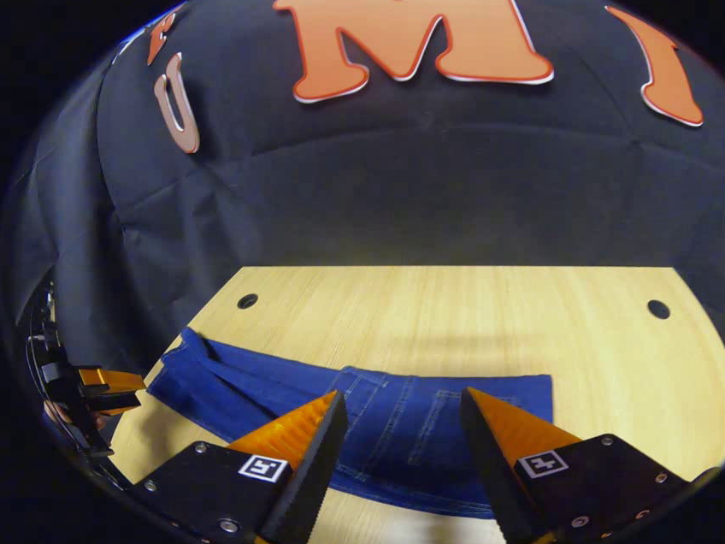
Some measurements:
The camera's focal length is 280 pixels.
Distance of the surface at 414,319 from the lens? Reply in plain English. The surface at 414,319 lies at roughly 0.446m from the camera.
Tell me the distance from the viewpoint to the worktop at 531,323. Reply in plain English. (Use "null" if it's out of view.) The image puts the worktop at 531,323 at a depth of 0.370m.
Where in the image do you see the jeans, and how far from the camera (in m)? (Use "null" if it's out of view.) 394,426, 0.271m
